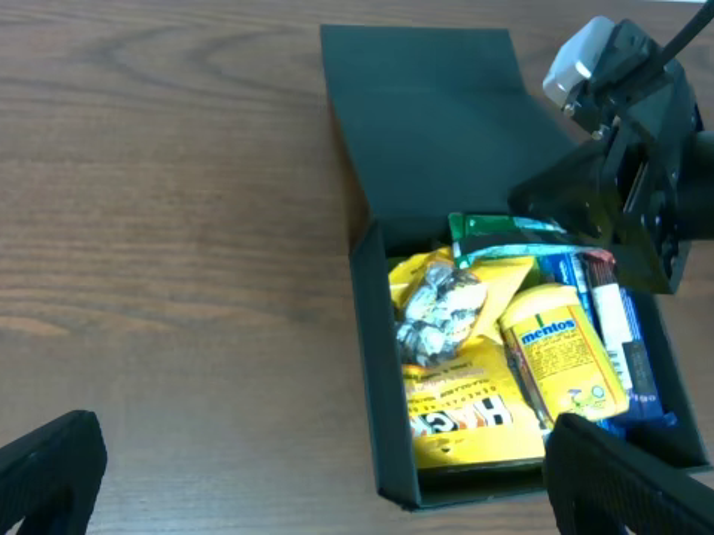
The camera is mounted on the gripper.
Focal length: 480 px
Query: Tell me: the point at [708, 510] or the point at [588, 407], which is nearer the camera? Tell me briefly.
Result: The point at [708, 510] is nearer.
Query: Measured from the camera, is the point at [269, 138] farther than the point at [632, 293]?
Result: yes
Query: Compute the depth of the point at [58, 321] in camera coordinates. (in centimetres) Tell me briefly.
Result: Around 33.7 centimetres.
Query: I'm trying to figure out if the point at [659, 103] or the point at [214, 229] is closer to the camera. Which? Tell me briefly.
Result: I'd say the point at [659, 103].
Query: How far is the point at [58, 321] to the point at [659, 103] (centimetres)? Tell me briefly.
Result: Roughly 39.5 centimetres.
